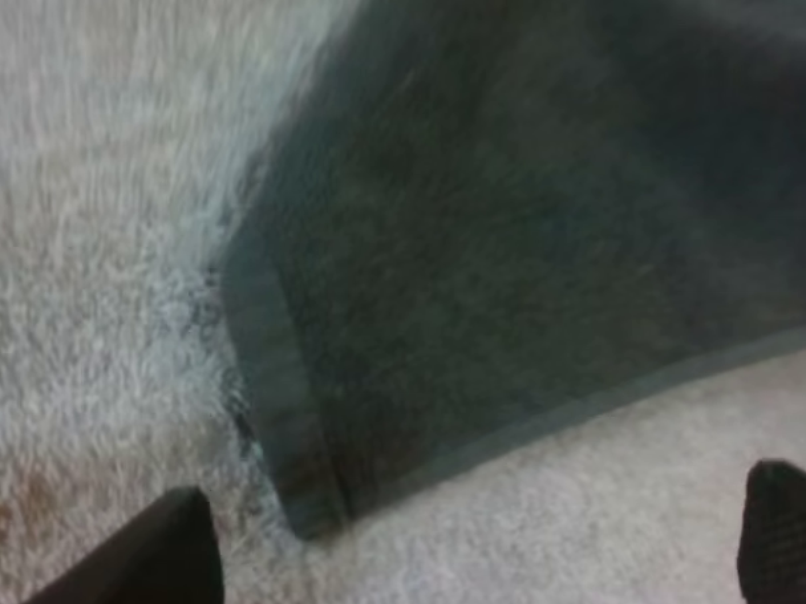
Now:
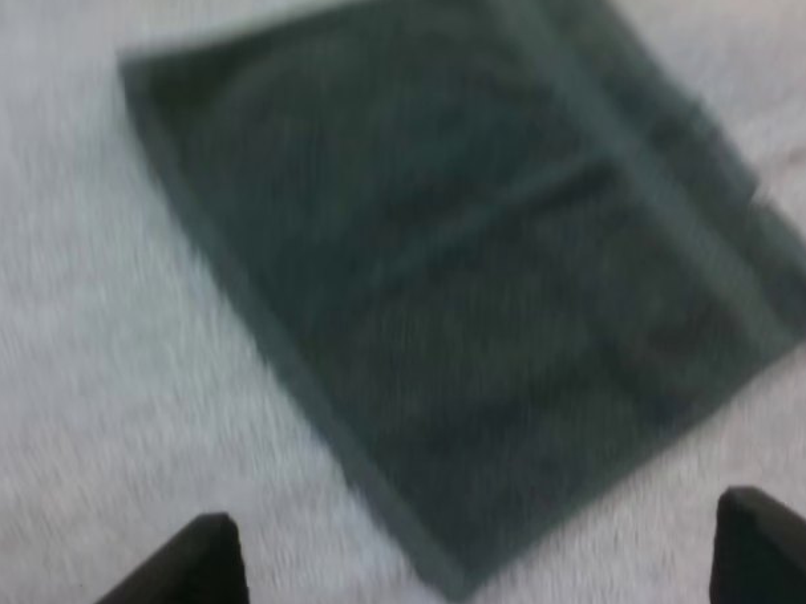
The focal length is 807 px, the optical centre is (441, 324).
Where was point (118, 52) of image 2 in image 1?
out of view
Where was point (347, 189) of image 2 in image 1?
out of view
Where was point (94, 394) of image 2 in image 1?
out of view
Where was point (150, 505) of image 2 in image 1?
out of view
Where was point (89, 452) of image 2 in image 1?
out of view
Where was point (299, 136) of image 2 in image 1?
out of view
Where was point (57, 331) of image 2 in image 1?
out of view
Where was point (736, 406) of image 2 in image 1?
[770, 383]
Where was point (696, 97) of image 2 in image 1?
out of view
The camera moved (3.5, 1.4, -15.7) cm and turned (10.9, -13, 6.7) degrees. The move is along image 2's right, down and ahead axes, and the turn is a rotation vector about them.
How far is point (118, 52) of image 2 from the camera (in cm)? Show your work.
Match in image 1: out of view, so can't triangulate
Depth ~ 37.7 cm
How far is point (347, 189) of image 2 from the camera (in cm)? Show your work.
Match in image 1: out of view, so can't triangulate
Depth ~ 38.2 cm
